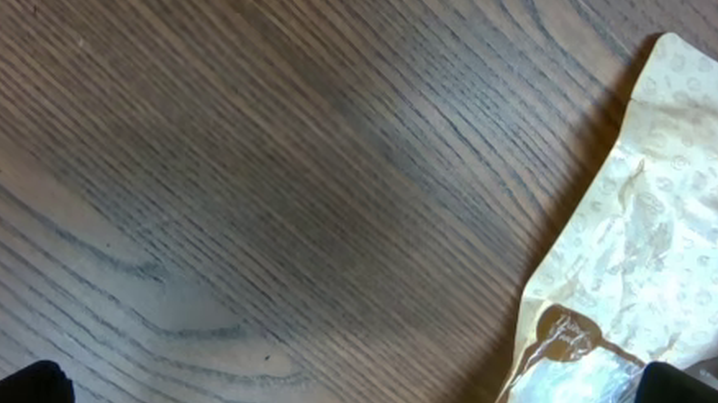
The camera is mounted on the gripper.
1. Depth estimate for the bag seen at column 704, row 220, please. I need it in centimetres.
roughly 17.2 cm
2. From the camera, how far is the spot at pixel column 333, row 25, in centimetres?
roughly 17.5 cm
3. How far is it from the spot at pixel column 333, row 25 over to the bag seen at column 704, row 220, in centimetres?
roughly 13.5 cm
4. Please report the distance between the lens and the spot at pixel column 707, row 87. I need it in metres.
roughly 0.180 m
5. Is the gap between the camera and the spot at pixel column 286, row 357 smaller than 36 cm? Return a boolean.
true
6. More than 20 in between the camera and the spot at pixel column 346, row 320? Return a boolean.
false
